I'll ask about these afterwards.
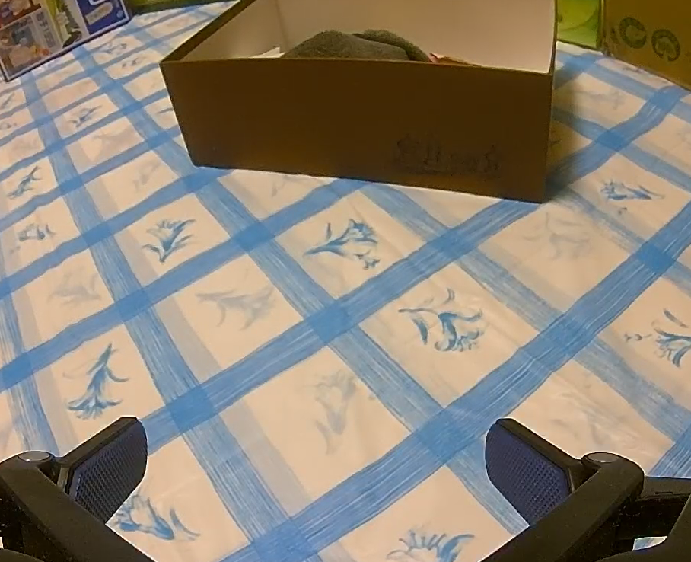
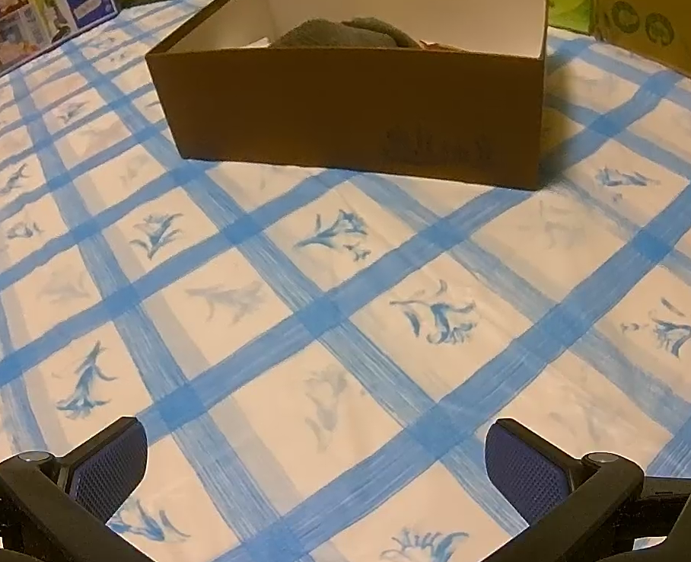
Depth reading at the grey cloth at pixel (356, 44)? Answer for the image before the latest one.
approx. 495 mm

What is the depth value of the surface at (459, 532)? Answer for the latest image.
approx. 269 mm

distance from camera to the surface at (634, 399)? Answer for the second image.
approx. 302 mm

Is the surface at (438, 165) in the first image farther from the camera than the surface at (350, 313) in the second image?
yes

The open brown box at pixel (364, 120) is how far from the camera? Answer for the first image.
approx. 450 mm

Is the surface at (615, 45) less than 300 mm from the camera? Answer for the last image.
no

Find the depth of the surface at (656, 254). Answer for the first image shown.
approx. 391 mm

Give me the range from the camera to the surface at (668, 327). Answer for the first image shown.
approx. 343 mm

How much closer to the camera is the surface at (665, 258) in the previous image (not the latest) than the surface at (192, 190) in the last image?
118 mm

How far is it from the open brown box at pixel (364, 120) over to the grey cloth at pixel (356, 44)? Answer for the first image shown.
approx. 99 mm

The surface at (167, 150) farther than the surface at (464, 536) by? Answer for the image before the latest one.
approx. 316 mm

